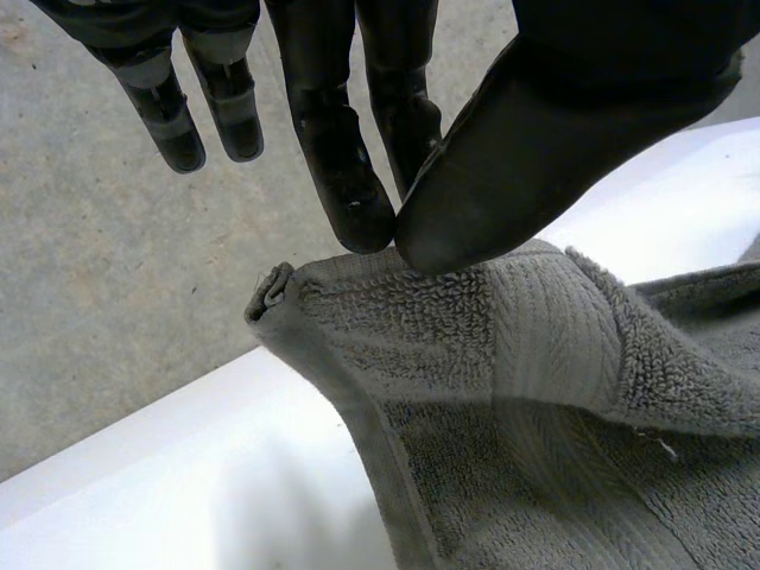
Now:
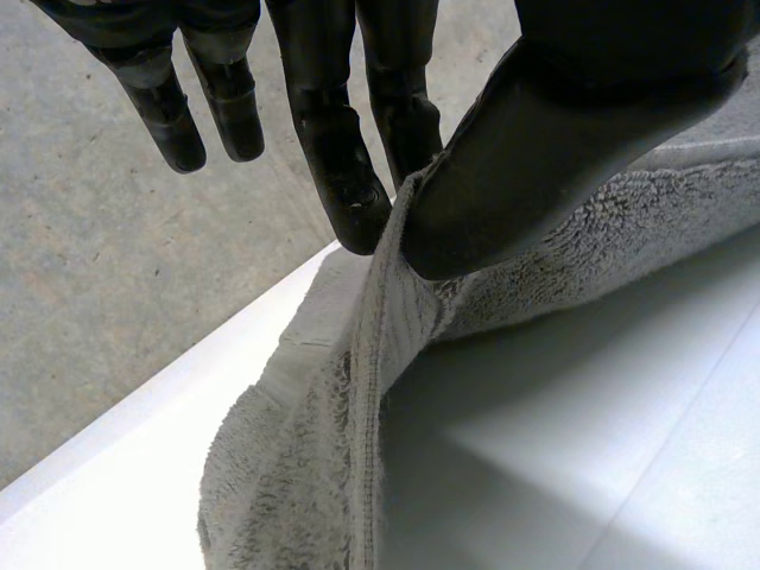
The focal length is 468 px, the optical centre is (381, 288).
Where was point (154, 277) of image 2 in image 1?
[191, 294]
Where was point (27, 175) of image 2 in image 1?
[91, 177]
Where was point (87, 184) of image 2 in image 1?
[144, 194]
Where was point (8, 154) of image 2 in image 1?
[77, 155]
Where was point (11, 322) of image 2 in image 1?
[45, 317]
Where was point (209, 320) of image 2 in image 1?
[236, 345]
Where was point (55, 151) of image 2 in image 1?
[121, 158]
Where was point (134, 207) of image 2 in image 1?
[185, 222]
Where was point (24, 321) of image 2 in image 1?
[58, 318]
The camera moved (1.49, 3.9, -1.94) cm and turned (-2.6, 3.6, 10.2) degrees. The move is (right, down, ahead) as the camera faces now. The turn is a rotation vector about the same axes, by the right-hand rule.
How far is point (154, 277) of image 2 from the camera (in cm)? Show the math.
Same point in image 1: (191, 294)
Lens distortion: small
With the camera's turn undone = (191, 294) rotated by (2.6, -3.6, -10.2) degrees = (159, 310)
Disparity in y = 310 - 277 = 33 px
Pixels from centre = 310 - 288 = 22 px
Depth = (focal length × move down - pixels from centre × move ahead) / disparity = (468 × 3.9 - 22 × (-1.94)) / 33 = (1825.2 - (-42.68)) / 33 = 1867.88 / 33 = 56.6 cm
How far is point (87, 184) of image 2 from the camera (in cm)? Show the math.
Same point in image 1: (144, 194)
Lens distortion: small
With the camera's turn undone = (144, 194) rotated by (2.6, -3.6, -10.2) degrees = (88, 216)
Disparity in y = 216 - 184 = 32 px
Pixels from centre = 216 - 288 = -72 px
Depth = (focal length × move down - pixels from centre × move ahead) / disparity = (468 × 3.9 - (-72) × (-1.94)) / 32 = (1825.2 - 139.68) / 32 = 1685.52 / 32 = 52.7 cm
